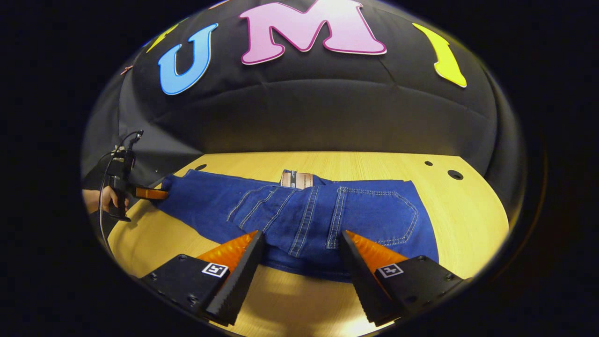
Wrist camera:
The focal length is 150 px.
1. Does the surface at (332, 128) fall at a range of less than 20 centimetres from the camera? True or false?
false
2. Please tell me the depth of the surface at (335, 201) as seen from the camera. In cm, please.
21.2 centimetres
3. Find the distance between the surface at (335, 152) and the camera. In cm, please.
45.1 centimetres
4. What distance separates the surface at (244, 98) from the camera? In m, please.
0.371 metres
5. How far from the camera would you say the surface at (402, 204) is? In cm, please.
18.1 centimetres
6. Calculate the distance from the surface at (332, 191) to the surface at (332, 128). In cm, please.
24.2 centimetres
